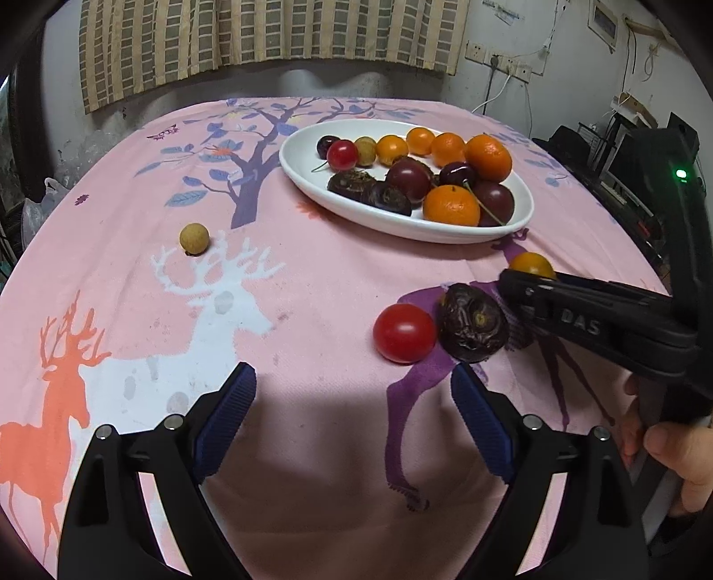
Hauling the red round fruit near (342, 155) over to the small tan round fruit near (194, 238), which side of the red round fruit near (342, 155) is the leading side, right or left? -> left
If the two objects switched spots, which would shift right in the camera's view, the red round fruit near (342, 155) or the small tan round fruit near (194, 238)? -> the small tan round fruit
